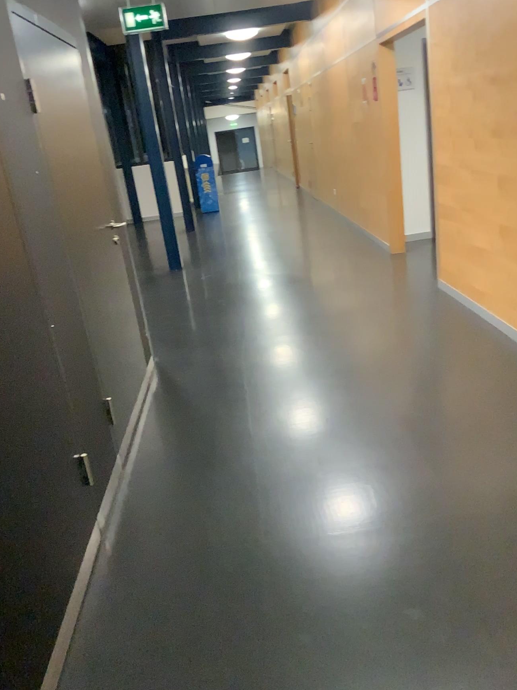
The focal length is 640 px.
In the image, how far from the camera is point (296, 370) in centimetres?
384

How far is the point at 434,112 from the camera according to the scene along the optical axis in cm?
455

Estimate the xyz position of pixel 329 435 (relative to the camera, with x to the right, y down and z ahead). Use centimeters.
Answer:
(34, 43, 300)

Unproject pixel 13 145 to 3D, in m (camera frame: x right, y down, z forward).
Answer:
(-0.86, -0.70, 2.23)

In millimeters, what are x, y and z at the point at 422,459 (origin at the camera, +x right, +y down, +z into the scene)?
(696, 486, 2687)

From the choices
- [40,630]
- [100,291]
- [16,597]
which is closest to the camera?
[16,597]

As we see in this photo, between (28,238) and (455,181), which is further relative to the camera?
(455,181)

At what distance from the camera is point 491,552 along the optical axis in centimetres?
207

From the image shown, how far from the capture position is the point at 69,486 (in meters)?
2.28

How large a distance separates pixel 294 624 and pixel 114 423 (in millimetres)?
1733

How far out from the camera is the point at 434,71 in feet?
14.5

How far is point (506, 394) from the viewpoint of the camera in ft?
10.2

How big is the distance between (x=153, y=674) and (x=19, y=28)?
2336 millimetres

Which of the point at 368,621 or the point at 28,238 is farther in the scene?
the point at 28,238

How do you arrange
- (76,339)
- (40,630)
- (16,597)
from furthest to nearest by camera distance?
(76,339)
(40,630)
(16,597)

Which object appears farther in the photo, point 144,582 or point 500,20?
point 500,20

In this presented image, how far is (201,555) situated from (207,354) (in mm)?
2135

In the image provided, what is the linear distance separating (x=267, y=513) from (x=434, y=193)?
3218mm

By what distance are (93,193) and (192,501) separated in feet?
5.56

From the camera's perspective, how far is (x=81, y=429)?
2.54 m

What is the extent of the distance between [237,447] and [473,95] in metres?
2.55

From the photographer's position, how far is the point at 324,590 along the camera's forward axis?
202 centimetres

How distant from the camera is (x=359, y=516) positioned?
2363 millimetres
